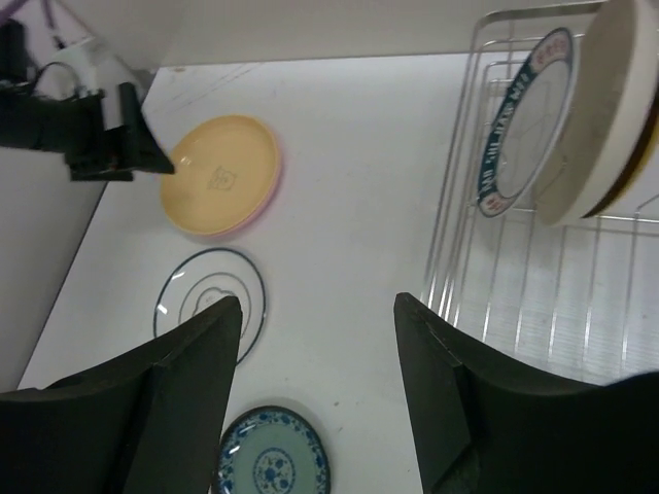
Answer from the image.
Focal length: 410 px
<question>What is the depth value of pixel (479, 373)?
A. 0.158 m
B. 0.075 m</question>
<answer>B.</answer>
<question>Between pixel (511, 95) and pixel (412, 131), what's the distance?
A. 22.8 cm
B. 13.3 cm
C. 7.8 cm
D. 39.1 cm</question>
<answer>B.</answer>
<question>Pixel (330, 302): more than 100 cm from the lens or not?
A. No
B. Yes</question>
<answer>A.</answer>
